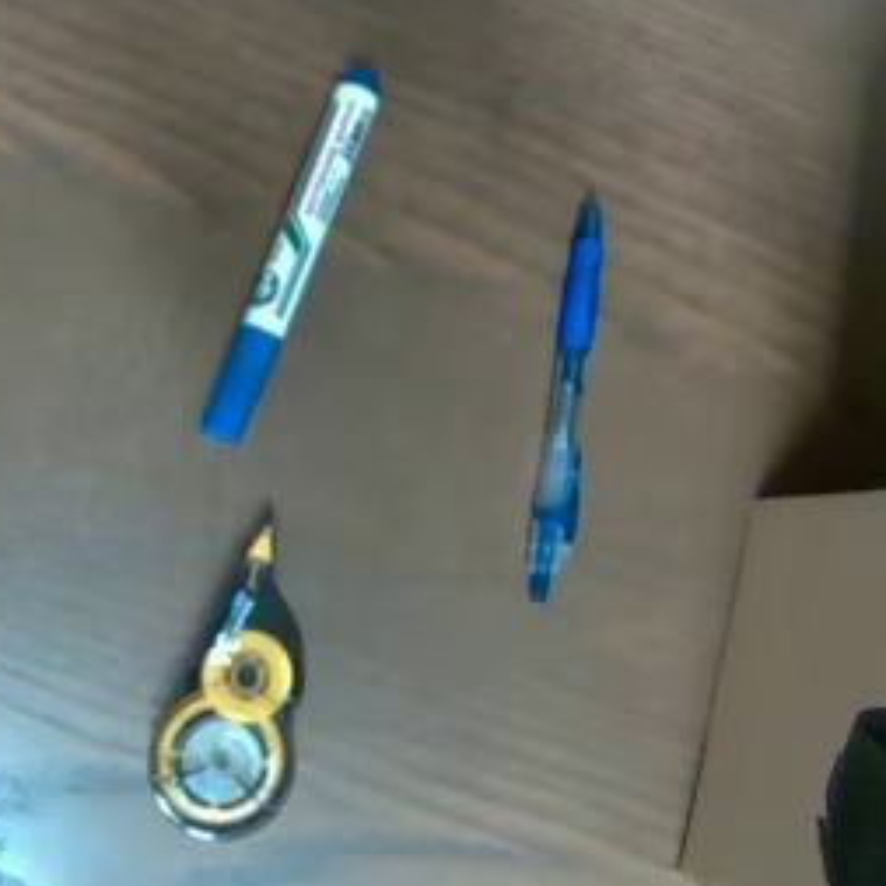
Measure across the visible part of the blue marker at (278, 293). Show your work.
Physical size ≈ 14.0 cm
Edge pixels: (220, 439), (368, 69)
Size in the image = √((368 − 220)² + (439 − 69)²) = 399 px
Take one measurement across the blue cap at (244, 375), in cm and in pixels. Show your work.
Physical size ≈ 3.8 cm
Edge pixels: (217, 439), (262, 333)
Size in the image = √((262 − 217)² + (439 − 333)²) = 115 px
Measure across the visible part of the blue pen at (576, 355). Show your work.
Physical size ≈ 14.6 cm
Edge pixels: (543, 601), (598, 199)
Size in the image = √((598 − 543)² + (601 − 199)²) = 406 px
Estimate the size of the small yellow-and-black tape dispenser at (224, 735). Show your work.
Physical size ≈ 9.3 cm
Edge pixels: (213, 840), (246, 547)
Size in the image = √((246 − 213)² + (840 − 547)²) = 295 px
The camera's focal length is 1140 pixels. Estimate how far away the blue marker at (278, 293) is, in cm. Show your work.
Distance = focal length × physical size / size in the image = 1140 × 14.0 / 399 = 40.0 cm
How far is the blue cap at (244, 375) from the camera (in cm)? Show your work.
Distance = focal length × physical size / size in the image = 1140 × 3.8 / 115 = 37.7 cm
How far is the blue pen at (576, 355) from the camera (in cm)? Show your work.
Distance = focal length × physical size / size in the image = 1140 × 14.6 / 406 = 41.0 cm
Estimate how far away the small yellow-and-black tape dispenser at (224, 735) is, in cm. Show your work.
Distance = focal length × physical size / size in the image = 1140 × 9.3 / 295 = 35.9 cm
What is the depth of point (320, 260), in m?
0.399
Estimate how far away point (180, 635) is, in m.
0.375
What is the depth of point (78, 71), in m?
0.397
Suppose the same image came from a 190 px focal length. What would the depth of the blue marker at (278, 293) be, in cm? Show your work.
Distance = focal length × physical size / size in the image = 190 × 14.0 / 399 = 6.7 cm
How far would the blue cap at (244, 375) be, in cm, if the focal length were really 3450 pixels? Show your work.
Distance = focal length × physical size / size in the image = 3450 × 3.8 / 115 = 114.0 cm
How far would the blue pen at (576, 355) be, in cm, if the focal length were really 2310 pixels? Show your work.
Distance = focal length × physical size / size in the image = 2310 × 14.6 / 406 = 83.1 cm
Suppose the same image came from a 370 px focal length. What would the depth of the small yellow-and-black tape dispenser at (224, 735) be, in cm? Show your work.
Distance = focal length × physical size / size in the image = 370 × 9.3 / 295 = 11.7 cm
